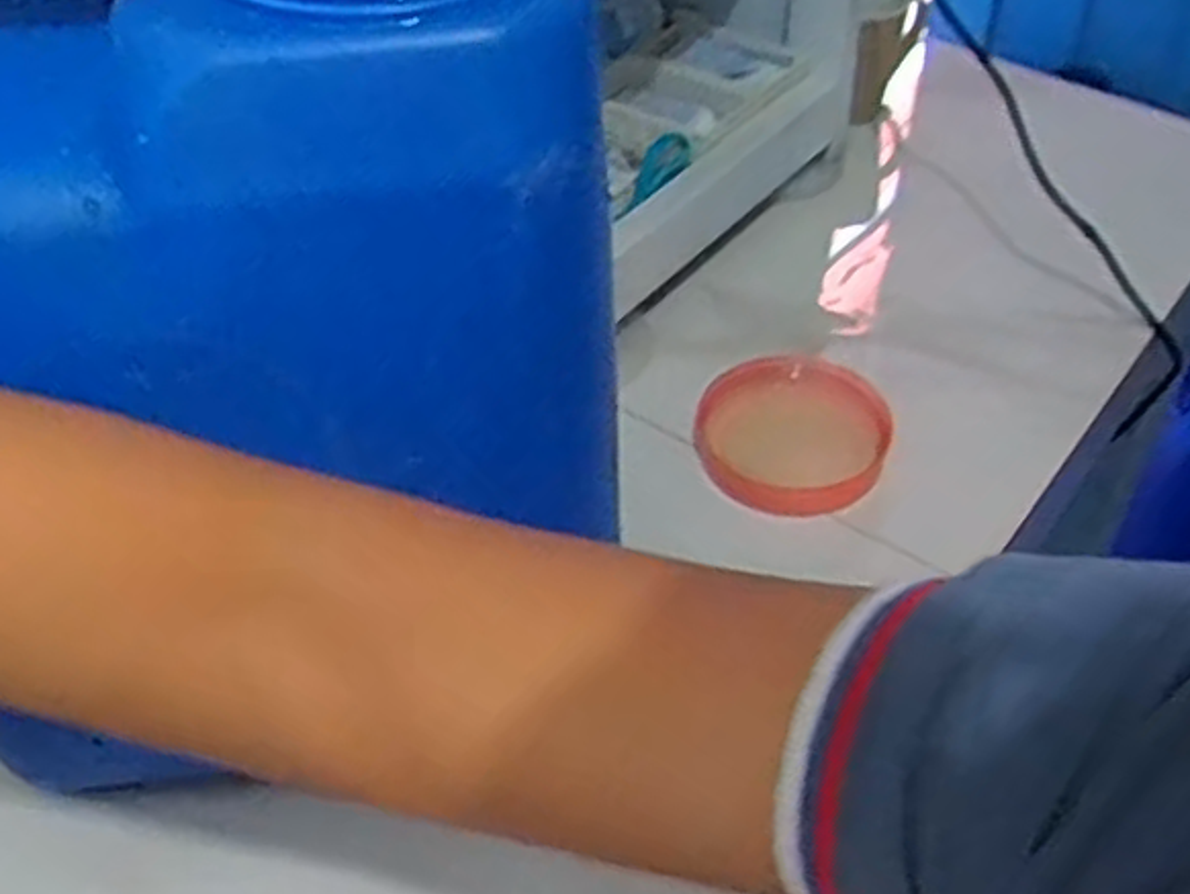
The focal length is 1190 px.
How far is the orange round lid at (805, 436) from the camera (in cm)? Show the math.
Edge pixels: (692, 433), (893, 433)
Actual size ≈ 13.1 cm
Apparent size = 893 - 692 = 201 px
Distance = focal length * actual size / apparent size = 1190 * 13.1 / 201 = 77.6 cm
